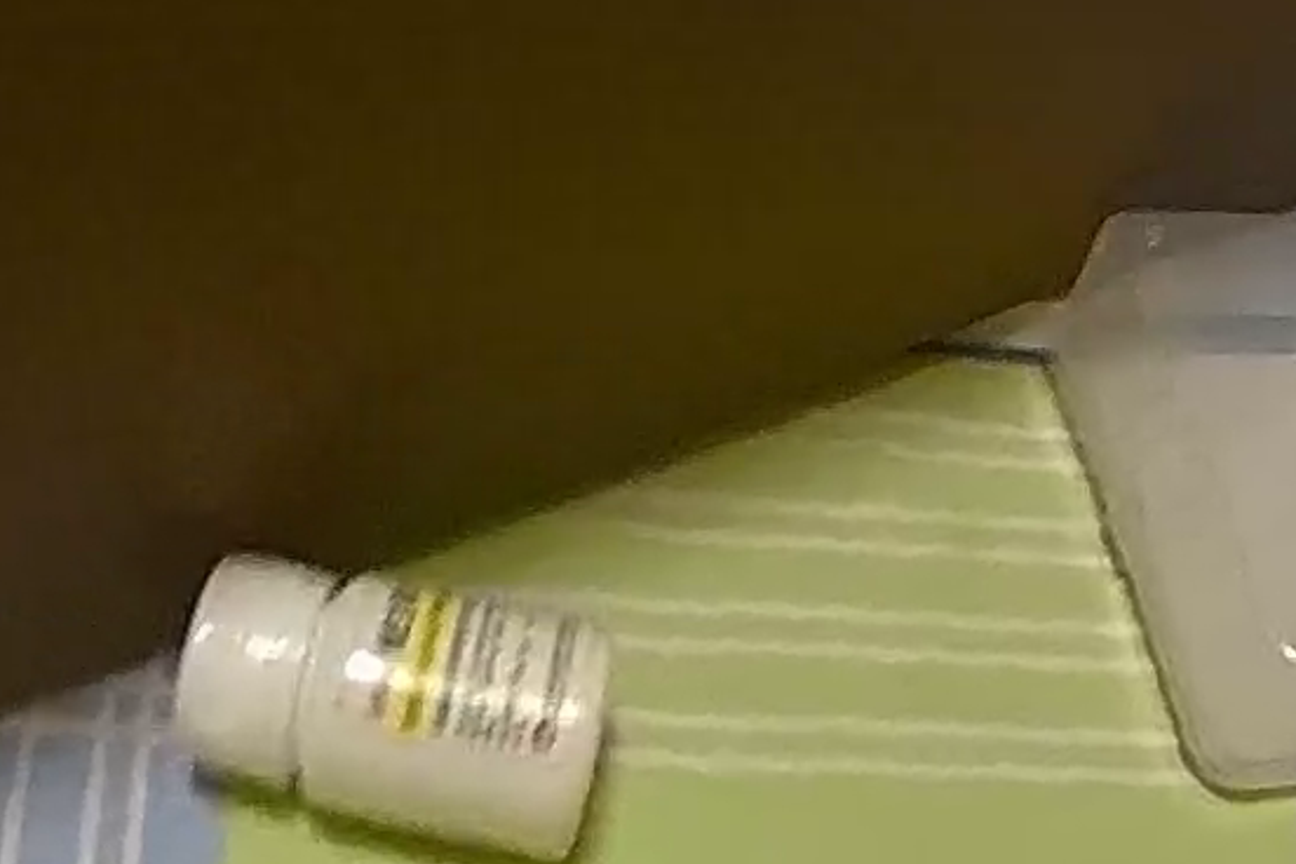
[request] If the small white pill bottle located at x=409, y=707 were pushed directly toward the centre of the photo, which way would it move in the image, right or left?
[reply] right
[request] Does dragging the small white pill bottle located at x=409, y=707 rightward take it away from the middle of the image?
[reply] no
